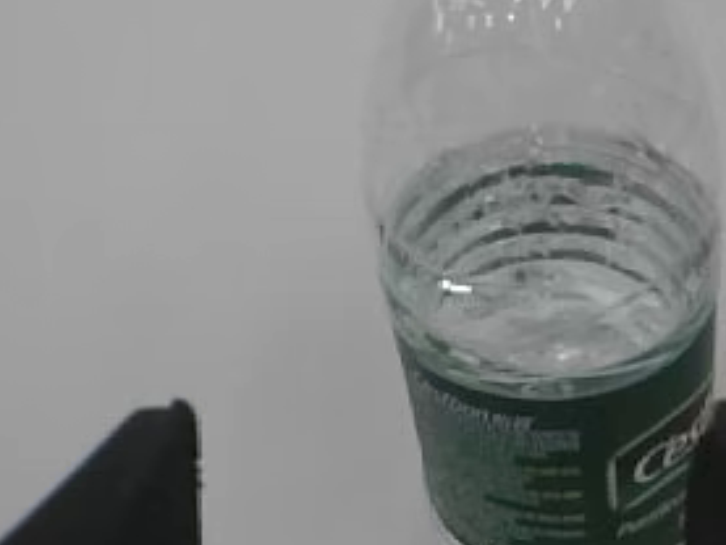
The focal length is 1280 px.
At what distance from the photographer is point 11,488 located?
0.317 metres

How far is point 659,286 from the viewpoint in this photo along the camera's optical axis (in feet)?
0.669

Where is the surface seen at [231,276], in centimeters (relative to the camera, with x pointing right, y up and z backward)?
(-3.6, -0.1, -35.4)

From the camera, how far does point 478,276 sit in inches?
7.97

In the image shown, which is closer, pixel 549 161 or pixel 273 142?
pixel 549 161

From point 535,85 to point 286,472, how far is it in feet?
0.488

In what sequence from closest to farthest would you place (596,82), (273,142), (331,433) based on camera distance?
(596,82) < (331,433) < (273,142)

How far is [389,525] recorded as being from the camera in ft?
0.955

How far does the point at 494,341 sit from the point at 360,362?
12.0 centimetres

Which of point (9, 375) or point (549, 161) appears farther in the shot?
point (9, 375)

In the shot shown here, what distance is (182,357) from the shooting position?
33.6 centimetres

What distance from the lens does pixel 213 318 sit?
34.4 centimetres

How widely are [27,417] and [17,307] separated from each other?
0.132 feet

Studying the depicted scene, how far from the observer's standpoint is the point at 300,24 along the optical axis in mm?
432

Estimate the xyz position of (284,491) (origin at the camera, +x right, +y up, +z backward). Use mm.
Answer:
(-18, -50, -302)

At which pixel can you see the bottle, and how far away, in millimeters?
(549, 307), 203 millimeters

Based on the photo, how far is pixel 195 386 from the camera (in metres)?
0.329

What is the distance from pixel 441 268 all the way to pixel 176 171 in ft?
0.656
